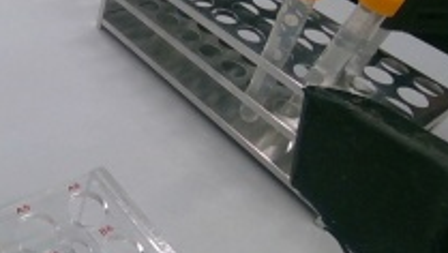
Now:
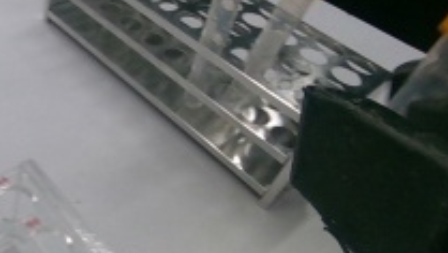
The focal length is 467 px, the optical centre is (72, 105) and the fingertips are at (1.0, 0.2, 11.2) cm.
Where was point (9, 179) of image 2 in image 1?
[81, 185]
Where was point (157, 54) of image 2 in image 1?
[214, 65]
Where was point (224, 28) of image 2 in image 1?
[286, 44]
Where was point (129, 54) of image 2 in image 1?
[182, 63]
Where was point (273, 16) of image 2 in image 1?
[337, 34]
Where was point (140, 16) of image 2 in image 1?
[198, 27]
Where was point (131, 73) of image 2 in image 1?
[184, 83]
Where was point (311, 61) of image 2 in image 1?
[377, 80]
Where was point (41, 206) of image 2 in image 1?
[113, 214]
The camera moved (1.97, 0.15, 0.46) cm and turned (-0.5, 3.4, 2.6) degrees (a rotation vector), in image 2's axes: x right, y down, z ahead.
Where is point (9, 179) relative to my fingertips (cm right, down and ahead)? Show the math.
Match in image 1: (81, 185)
Lens distortion: small
Without the rotation = (81, 185) rotated by (0.5, -3.4, -2.6) degrees = (57, 181)
Parallax in x = 57 − 9 = 48 px
Pixels from centre = 57 − 72 = -15 px
Depth = (focal length × move right − pixels from centre × move ahead) / parallax = (467 × 1.97 − (-15) × 0.46) / 48 = (919.99 − (-6.9)) / 48 = 926.89 / 48 = 19.3 cm
Right of the camera = (x − centre x) × depth / focal length = (9 − 72) × 19.3 / 467 = -2.6 cm
Down from the camera = (y − centre y) × depth / focal length = (179 − 105) × 19.3 / 467 = 3.1 cm
Offset = (right, down, depth) − fingertips = (-2.6, 3.1, 19.3) − (1.0, 0.2, 11.2) = (-3.6, 2.9, 8.1) cm
If I closed now, would that point be between the fingertips? no
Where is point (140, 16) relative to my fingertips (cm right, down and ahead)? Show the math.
Match in image 1: (198, 27)
Lens distortion: small
Without the rotation = (198, 27) rotated by (0.5, -3.4, -2.6) degrees = (165, 19)
Parallax in x = 165 − 140 = 25 px
Pixels from centre = 165 − 72 = 93 px
Depth = (focal length × move right − pixels from centre × move ahead) / parallax = (467 × 1.97 − 93 × 0.46) / 25 = (919.99 − 42.78) / 25 = 877.21 / 25 = 35.1 cm
Right of the camera = (x − centre x) × depth / focal length = (140 − 72) × 35.1 / 467 = 5.1 cm
Down from the camera = (y − centre y) × depth / focal length = (16 − 105) × 35.1 / 467 = -6.7 cm
Offset = (right, down, depth) − fingertips = (5.1, -6.7, 35.1) − (1.0, 0.2, 11.2) = (4.1, -6.9, 23.9) cm
If I closed now, would that point be between the fingertips? no
